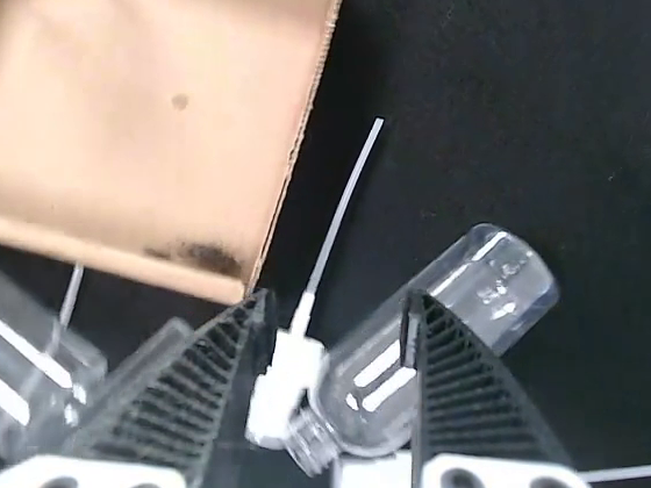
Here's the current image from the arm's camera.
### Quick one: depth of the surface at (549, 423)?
0.220 metres

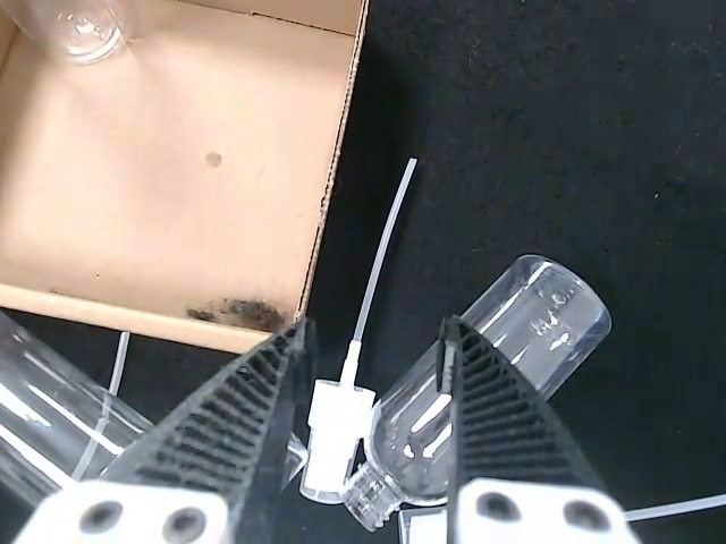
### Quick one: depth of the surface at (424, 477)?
0.168 metres

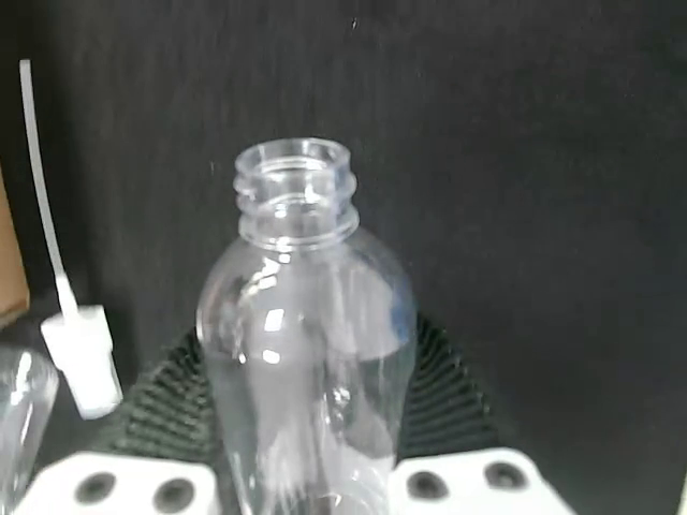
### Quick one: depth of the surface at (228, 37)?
0.183 metres

